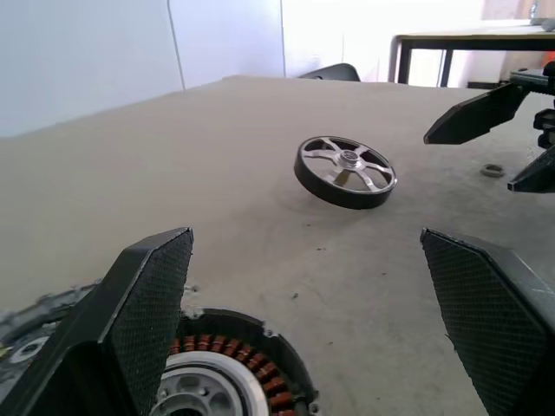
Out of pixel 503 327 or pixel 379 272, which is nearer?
pixel 503 327

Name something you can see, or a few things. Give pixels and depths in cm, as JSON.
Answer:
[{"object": "housing", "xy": [230, 381], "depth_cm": 13.2}]

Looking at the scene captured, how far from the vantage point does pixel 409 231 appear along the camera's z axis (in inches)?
8.77

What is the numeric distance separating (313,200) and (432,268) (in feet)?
0.572

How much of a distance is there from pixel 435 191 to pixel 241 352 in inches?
7.99

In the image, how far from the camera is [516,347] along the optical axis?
0.207 ft

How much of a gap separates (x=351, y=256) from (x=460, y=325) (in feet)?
0.402

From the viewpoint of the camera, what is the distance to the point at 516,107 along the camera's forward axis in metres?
0.243

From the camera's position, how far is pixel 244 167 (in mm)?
332

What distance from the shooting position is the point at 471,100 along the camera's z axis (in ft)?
0.792

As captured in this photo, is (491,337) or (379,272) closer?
(491,337)

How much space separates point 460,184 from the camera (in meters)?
0.277

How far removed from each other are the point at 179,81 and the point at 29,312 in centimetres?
65.8

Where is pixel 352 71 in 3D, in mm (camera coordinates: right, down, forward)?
(265, -499, 1191)

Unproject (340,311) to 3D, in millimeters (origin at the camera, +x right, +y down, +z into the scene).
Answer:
(31, 49, 167)

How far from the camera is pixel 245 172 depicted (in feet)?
1.055

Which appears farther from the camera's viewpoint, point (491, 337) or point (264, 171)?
point (264, 171)

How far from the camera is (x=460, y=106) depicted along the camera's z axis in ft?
0.789
